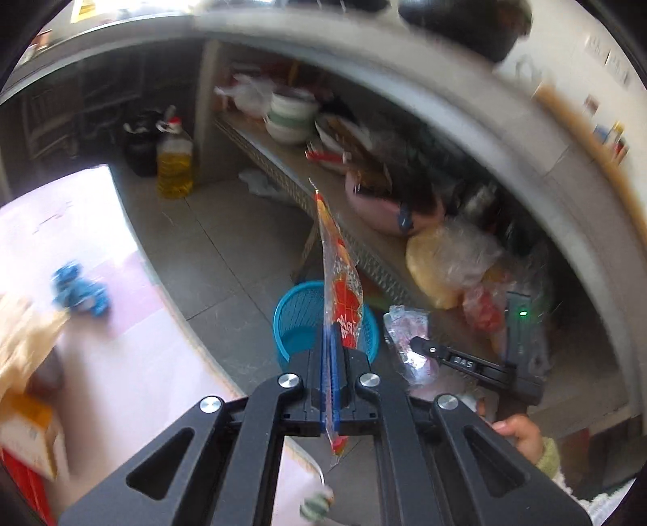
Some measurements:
Give the depth of the desk at (x=134, y=364) relative to the camera. Measure in cm. -> 16.7
Tell me the distance between the red wrapper at (x=342, y=291) and pixel (x=261, y=393). Measure in cm. -> 8.4
does the oil bottle at (x=174, y=162) sit closer to the lens than the pink bowl at (x=380, y=211) does -> no
Could you check if the red wrapper at (x=342, y=291) is closer to the camera than 8.6 cm? -> no
